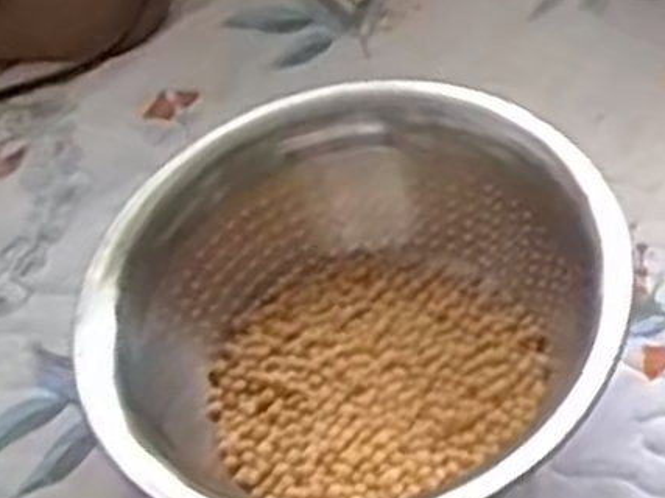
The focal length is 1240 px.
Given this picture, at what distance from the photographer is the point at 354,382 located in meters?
0.630

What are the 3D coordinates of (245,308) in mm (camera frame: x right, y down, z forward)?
(-47, 33, 684)

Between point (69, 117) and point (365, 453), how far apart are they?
343mm

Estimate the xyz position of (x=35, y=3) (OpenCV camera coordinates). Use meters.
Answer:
(-0.203, -0.168, 0.890)

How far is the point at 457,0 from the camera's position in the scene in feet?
2.818

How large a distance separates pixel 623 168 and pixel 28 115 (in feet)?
1.319

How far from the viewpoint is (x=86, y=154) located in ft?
2.654

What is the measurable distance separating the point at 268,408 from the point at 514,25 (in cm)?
33.4

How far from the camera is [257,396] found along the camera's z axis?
2.116 feet

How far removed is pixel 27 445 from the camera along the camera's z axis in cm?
67.3

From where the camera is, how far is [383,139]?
645mm

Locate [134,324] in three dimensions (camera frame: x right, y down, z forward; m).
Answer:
(-0.100, 0.039, 0.645)

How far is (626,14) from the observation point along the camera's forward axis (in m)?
0.814

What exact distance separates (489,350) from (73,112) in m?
0.344

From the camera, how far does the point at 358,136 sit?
646 mm

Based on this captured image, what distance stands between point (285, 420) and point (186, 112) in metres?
0.276

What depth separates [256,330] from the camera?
2.210ft

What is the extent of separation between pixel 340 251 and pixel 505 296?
10.0cm
